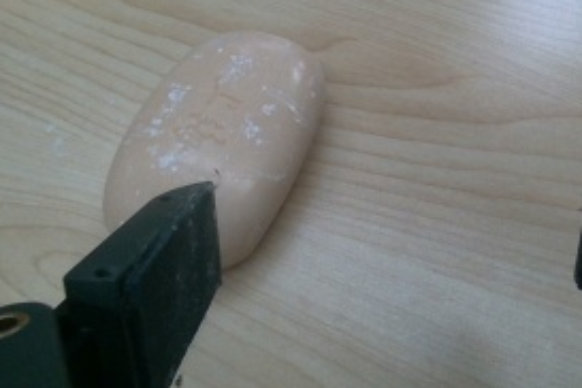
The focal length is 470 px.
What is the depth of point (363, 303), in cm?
14.4
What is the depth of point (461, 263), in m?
0.151
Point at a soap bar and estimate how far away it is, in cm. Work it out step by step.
Pixel: (224, 124)
Edge pixels: (144, 107), (293, 181)
Size in pixels = √((293 - 144)² + (181 - 107)²) = 166 px
Physical size ≈ 5.4 cm
Depth = focal length · physical size / size in pixels = 470 · 5.4 / 166 = 15.3 cm
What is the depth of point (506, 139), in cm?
17.5
